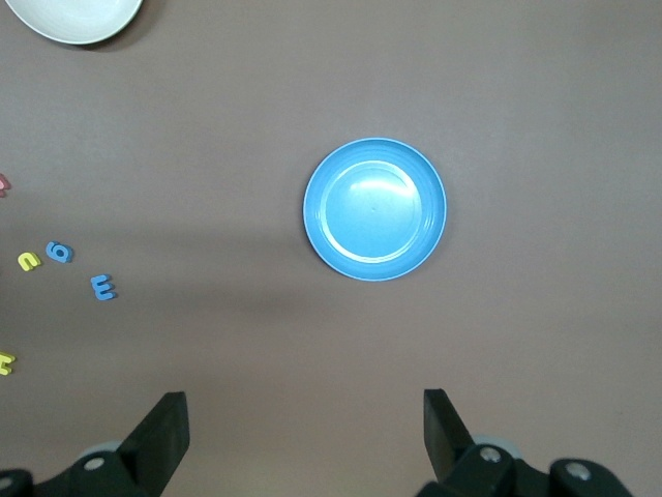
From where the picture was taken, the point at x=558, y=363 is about 23.9 in away.
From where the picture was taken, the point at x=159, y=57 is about 21.6 in away.
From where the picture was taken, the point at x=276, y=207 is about 22.7 in away.
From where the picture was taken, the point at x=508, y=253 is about 23.0 in away.
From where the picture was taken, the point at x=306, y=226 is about 21.8 in away.
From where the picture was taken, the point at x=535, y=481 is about 3.9 in away.
